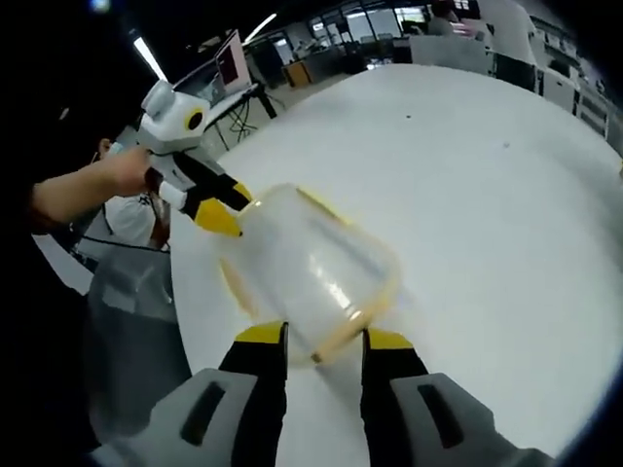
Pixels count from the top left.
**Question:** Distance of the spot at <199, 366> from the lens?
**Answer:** roughly 209mm

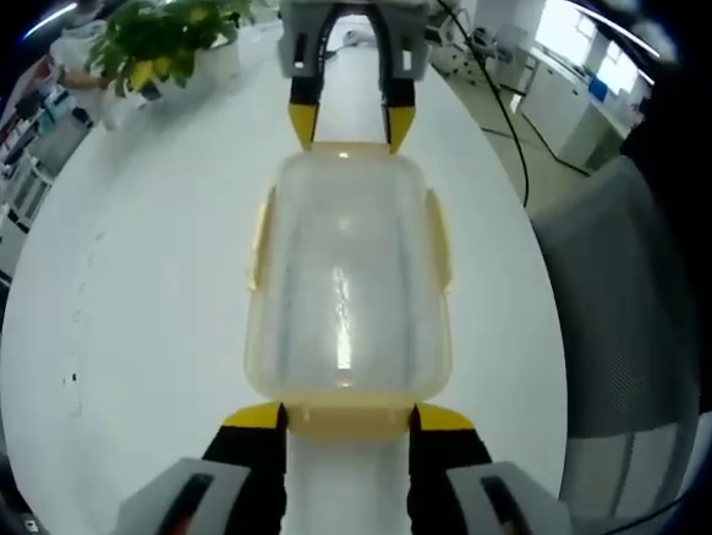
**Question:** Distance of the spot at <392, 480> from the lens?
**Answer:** roughly 152mm

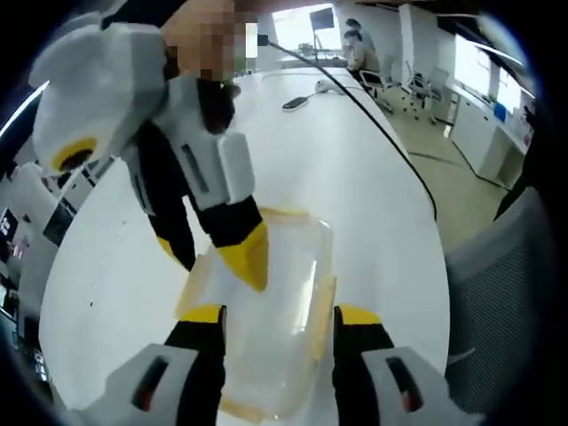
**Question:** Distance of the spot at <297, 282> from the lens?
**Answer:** roughly 203mm

